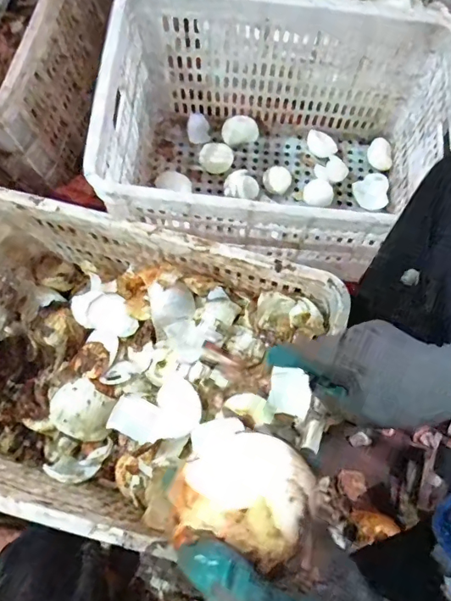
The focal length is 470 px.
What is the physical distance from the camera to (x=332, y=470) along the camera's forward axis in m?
0.788

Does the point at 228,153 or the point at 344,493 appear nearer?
the point at 344,493

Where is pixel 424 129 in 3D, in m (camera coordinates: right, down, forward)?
(0.340, -0.293, 0.791)

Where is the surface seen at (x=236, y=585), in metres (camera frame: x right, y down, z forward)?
(0.006, 0.155, 0.256)

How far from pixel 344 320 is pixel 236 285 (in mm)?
180

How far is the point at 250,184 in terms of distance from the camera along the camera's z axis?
2.975 ft

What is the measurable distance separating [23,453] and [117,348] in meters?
0.220

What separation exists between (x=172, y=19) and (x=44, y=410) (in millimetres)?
637

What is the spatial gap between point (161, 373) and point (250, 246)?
232 millimetres

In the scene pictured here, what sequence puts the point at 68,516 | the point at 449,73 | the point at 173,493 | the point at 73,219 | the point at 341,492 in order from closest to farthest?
1. the point at 173,493
2. the point at 68,516
3. the point at 73,219
4. the point at 449,73
5. the point at 341,492

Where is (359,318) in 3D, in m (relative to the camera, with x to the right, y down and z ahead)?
(0.196, 0.026, 0.682)

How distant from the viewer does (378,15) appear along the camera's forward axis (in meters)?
0.732

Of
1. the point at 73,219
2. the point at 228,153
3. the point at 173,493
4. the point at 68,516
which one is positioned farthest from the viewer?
the point at 228,153

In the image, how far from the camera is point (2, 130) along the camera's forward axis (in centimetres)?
71.7

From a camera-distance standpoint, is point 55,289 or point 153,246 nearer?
point 153,246

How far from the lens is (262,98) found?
0.907 meters

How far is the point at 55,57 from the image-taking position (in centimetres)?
82.2

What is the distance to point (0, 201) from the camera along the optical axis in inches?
25.36

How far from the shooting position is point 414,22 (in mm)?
741

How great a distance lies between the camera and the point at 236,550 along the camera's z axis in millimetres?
270

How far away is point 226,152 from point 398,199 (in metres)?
0.345

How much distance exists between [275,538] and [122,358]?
1.569ft

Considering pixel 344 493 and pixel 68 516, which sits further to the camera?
pixel 344 493
